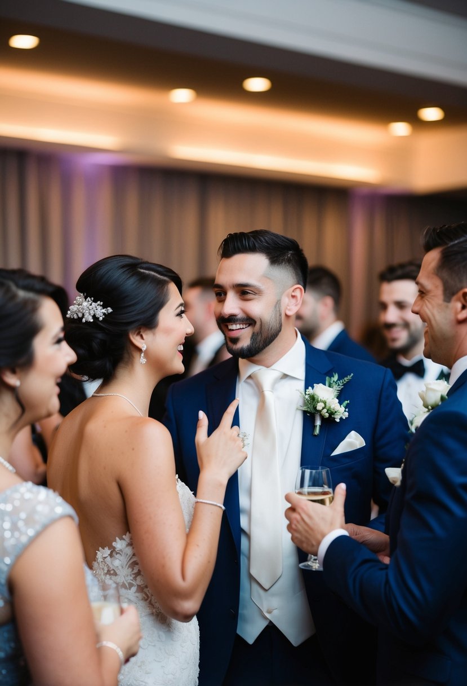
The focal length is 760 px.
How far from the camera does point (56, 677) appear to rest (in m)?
1.48

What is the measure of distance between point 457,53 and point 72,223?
11.5ft

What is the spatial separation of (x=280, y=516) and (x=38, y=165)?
4.99 meters

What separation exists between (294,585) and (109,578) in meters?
0.67

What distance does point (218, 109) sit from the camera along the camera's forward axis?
23.3ft

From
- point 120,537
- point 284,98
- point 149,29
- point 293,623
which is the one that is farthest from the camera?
point 284,98

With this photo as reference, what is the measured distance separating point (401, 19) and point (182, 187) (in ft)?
8.91

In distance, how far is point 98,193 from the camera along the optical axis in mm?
6969

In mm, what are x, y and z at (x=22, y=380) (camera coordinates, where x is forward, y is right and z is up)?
(1626, -450, -80)

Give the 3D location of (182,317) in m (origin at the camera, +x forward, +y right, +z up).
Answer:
(2.42, -0.16, 0.08)

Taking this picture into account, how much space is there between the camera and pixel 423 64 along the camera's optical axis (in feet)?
18.6

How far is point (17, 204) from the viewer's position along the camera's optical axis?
659 centimetres

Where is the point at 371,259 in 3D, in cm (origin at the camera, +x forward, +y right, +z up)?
(871, 157, 95)

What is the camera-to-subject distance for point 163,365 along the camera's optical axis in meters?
2.33

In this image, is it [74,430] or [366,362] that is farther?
[366,362]

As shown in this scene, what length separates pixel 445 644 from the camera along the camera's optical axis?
1.88 metres

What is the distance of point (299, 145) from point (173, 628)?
20.1ft

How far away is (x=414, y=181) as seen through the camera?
27.7ft

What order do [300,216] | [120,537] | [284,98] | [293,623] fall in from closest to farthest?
1. [120,537]
2. [293,623]
3. [284,98]
4. [300,216]

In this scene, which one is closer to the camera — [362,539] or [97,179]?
[362,539]

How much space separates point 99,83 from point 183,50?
4.99ft

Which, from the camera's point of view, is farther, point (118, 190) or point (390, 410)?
point (118, 190)

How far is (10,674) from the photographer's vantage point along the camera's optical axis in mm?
1591
